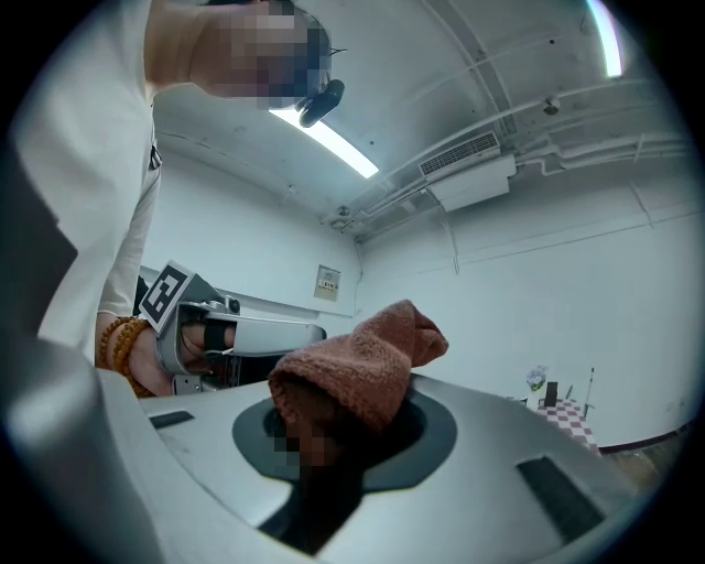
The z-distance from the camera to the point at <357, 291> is 276 cm.
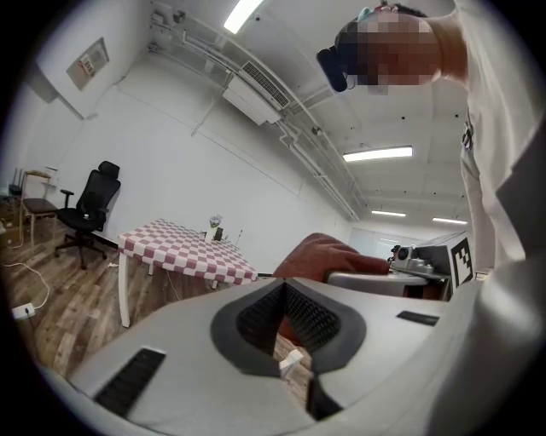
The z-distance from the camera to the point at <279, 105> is 142 cm.
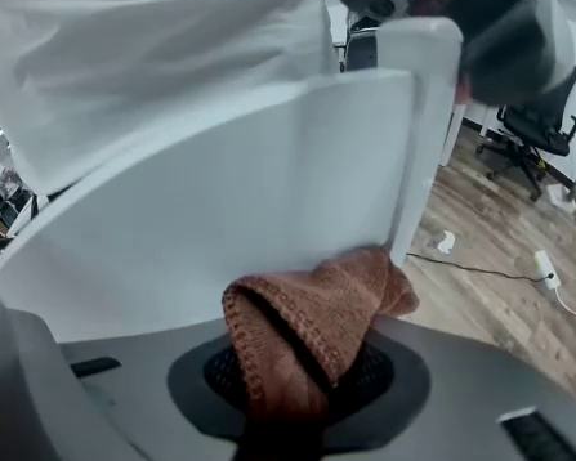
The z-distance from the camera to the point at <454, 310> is 67 cm.
